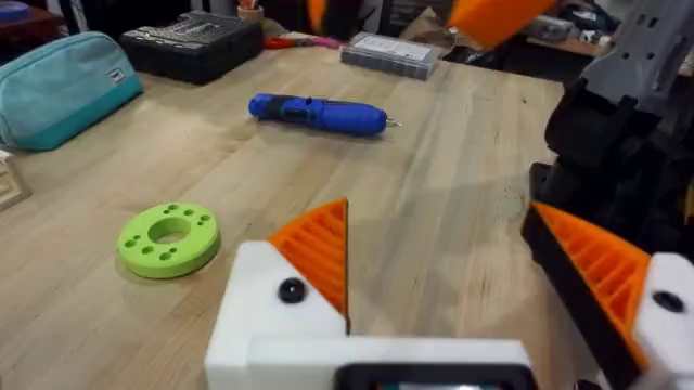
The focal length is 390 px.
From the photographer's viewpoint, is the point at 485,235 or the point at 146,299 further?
the point at 485,235

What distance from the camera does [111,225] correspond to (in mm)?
403

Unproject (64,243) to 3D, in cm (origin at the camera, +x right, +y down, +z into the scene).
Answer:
(-26.8, 4.2, 37.9)

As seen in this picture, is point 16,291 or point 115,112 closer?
point 16,291

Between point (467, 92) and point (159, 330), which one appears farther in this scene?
point (467, 92)

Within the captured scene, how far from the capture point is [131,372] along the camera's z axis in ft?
0.942

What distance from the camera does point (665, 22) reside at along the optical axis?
12.89 inches

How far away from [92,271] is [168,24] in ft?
1.857

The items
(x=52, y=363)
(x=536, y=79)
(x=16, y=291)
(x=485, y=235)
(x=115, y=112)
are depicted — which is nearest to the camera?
(x=52, y=363)

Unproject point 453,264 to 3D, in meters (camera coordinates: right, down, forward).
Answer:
(0.113, 0.068, 0.405)

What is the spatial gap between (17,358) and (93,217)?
0.518 feet

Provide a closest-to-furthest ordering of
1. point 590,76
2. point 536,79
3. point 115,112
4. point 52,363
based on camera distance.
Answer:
point 52,363
point 590,76
point 115,112
point 536,79

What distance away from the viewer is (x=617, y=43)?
1.160 ft

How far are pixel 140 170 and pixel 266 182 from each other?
153 mm

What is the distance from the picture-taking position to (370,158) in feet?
1.806

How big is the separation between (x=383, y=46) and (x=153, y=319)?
0.711 m

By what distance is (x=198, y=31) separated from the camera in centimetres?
72.5

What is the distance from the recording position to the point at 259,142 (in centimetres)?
55.7

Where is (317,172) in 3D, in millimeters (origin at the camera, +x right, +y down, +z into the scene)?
(-35, -34, 512)

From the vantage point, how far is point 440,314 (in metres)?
0.354

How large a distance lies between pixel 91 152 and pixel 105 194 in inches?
3.96

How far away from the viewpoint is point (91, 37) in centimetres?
57.0

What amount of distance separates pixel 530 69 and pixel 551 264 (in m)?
1.851
